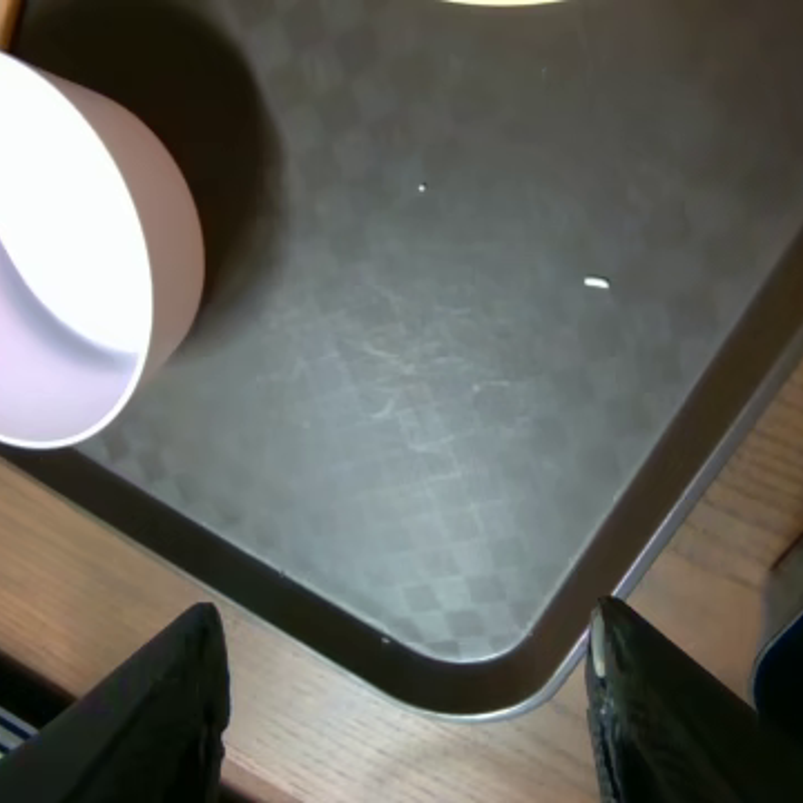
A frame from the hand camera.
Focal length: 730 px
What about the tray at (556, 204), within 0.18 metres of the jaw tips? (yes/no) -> yes
